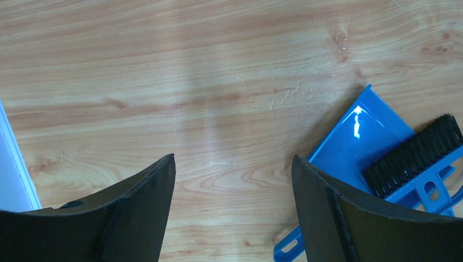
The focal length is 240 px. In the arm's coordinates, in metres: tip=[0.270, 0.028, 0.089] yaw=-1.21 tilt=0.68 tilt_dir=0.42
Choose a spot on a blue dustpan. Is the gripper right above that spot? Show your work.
Blue dustpan: pixel (370, 131)
Going straight down, the gripper lands at: (237, 133)
Offset right in the image ≈ 0.126 m
Offset up in the image ≈ 0.005 m
Image right, in the arm's axes = (cos(yaw), sin(yaw)) = (cos(-1.21), sin(-1.21)) = (0.353, -0.936)
Image up, in the arm's axes = (-sin(yaw), cos(yaw)) = (0.936, 0.353)
Move = offset right * image right + offset up * image up = 0.126 * (0.353, -0.936) + 0.005 * (0.936, 0.353) = (0.049, -0.116) m
New position = tip + move = (0.270, 0.028) + (0.049, -0.116) = (0.319, -0.088) m
Length of the move = sqrt(0.049^2 + (-0.116)^2) = 0.126 m
Lined up (within 0.02 m)? 0.126 >= 0.02, so no
